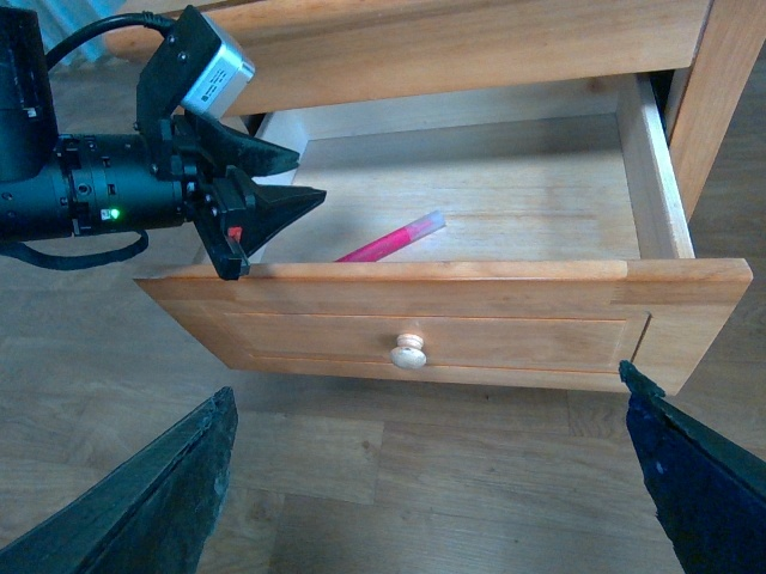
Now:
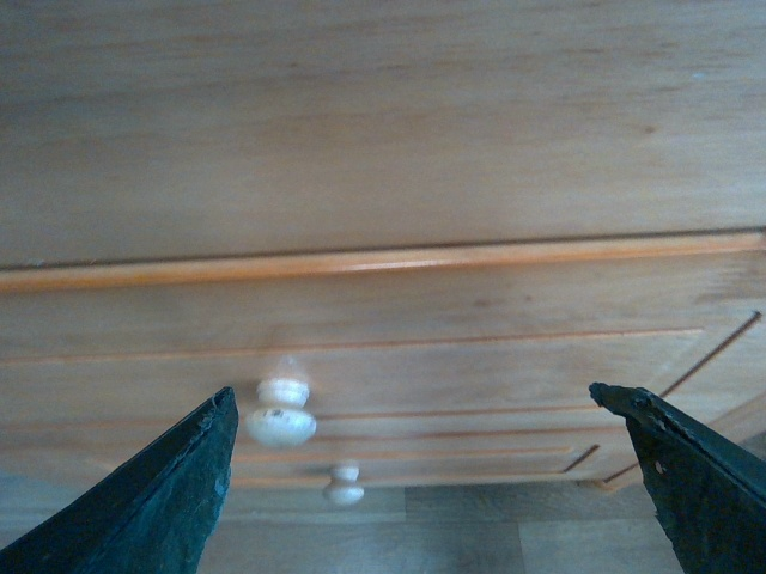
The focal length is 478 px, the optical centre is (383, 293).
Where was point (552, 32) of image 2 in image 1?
[514, 21]
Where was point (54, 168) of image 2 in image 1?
[397, 61]
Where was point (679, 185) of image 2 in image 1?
[560, 60]
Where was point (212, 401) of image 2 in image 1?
on the gripper
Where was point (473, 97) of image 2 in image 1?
[499, 37]
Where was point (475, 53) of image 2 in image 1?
[498, 26]
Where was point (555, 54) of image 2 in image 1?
[516, 25]
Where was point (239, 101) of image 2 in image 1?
[446, 40]
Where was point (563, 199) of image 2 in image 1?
[528, 66]
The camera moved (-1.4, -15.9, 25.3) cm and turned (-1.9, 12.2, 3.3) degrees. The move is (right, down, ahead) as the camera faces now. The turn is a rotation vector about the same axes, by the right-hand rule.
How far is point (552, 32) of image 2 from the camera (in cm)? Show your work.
Same point in image 1: (514, 21)
Lens distortion: small
Without the rotation = (514, 21) rotated by (1.9, -12.2, -3.3) degrees = (395, 4)
Shift in x = 395 - 552 = -157 px
Pixels from centre = 395 - 383 = 12 px
Depth = (focal length · move right - pixels from centre · move ahead) / shift = (478 · (-1.4) - 12 · 25.3) / (-157) = (-669.2 - 303.6) / (-157) = -972.8 / (-157) = 6.2 cm
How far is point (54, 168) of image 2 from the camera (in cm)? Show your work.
Same point in image 1: (397, 61)
Lens distortion: small
Without the rotation = (397, 61) rotated by (1.9, -12.2, -3.3) degrees = (279, 39)
Shift in x = 279 - 54 = 225 px
Pixels from centre = 279 - 383 = -104 px
Depth = (focal length · move right - pixels from centre · move ahead) / shift = (478 · (-1.4) - (-104) · 25.3) / 225 = (-669.2 - (-2631.2)) / 225 = 1962 / 225 = 8.7 cm
